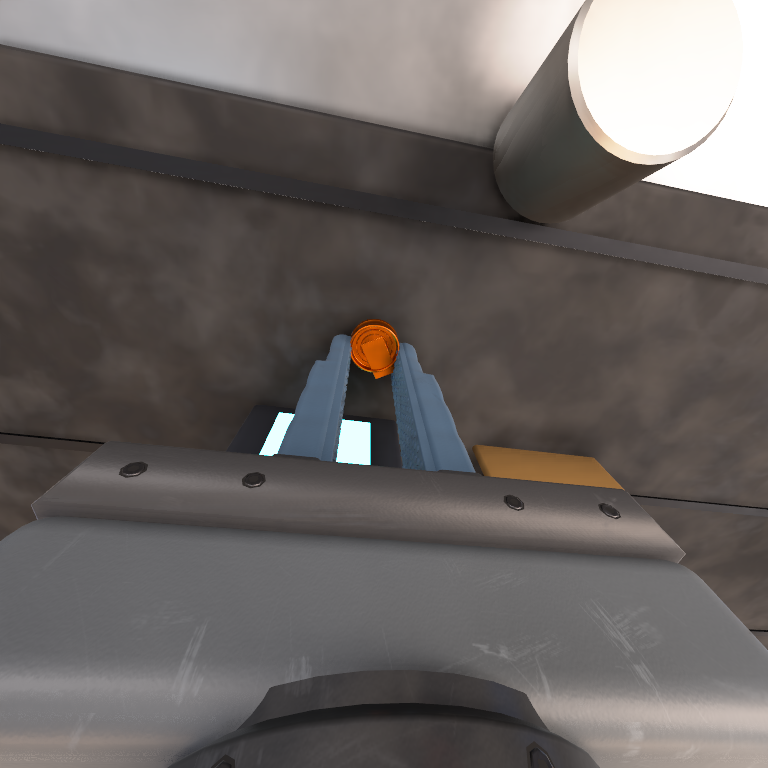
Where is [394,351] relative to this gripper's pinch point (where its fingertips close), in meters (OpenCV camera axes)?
(0.014, -0.002, -0.012)

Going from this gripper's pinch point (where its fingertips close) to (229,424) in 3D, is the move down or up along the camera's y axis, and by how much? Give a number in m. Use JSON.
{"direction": "down", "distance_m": 0.046}

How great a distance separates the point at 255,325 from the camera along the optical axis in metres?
0.197

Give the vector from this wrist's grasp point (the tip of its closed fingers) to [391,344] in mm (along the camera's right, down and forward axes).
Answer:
(12, -6, -14)

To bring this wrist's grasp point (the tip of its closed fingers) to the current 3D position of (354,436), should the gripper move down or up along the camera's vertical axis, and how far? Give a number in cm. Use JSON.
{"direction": "down", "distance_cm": 5.0}

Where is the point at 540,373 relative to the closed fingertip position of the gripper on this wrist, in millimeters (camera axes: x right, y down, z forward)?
(113, 10, 12)

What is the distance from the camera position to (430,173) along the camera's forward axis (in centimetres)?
16.6

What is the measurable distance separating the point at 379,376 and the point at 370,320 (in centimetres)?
3.4

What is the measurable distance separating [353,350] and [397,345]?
2.6 centimetres

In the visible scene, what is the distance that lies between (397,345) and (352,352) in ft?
0.089

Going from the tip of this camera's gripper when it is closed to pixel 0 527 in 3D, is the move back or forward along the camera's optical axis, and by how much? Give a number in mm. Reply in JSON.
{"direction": "forward", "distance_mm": 54}

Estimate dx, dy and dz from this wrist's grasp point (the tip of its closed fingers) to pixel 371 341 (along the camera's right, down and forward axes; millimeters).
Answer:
(0, -7, -17)

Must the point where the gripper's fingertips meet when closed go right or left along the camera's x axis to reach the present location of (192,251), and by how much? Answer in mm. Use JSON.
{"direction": "left", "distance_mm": 97}

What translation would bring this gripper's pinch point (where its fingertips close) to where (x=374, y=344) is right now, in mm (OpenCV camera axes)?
(2, -6, -17)

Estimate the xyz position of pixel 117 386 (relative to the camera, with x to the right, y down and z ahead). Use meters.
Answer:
(-0.173, 0.002, 0.211)

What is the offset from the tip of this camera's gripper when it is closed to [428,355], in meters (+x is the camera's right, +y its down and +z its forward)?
(0.036, -0.001, 0.003)

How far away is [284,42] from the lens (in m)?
0.150

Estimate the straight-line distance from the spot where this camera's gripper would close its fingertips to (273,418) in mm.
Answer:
75

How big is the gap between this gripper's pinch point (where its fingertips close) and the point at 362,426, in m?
0.046

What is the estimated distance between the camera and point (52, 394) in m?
0.212
